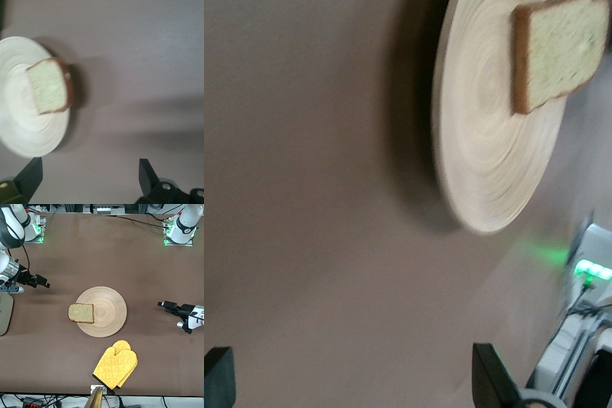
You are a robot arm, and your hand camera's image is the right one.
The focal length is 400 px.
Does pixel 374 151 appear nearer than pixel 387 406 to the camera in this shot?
Yes

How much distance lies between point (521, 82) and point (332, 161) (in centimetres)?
26.3

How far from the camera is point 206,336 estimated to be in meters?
0.23

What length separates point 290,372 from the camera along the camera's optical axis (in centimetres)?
29.1

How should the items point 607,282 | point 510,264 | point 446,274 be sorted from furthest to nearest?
point 607,282 > point 510,264 > point 446,274

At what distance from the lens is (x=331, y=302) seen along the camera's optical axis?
31.0 centimetres

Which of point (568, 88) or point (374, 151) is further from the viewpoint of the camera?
point (568, 88)

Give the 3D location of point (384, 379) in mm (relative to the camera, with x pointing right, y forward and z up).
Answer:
(-24, 404, -177)

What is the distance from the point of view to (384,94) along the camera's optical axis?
30.4 cm

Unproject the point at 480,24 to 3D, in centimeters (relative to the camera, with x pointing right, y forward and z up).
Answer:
(6.4, 35.9, 16.0)

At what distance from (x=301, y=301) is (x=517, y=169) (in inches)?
12.44

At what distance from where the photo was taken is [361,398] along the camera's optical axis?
37.8cm

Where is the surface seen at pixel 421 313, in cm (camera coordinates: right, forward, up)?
(1.4, 43.7, -11.8)

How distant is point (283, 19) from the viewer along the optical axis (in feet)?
0.72

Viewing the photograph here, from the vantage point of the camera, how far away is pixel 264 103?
0.22 m

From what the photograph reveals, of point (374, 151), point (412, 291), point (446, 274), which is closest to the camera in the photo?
point (374, 151)

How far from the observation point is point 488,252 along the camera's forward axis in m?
0.56

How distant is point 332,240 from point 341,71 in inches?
4.72

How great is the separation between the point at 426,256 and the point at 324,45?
0.24 meters

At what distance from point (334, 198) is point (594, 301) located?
946mm

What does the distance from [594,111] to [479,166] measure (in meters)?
0.57

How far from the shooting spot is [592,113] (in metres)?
0.85

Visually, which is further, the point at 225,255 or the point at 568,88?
the point at 568,88
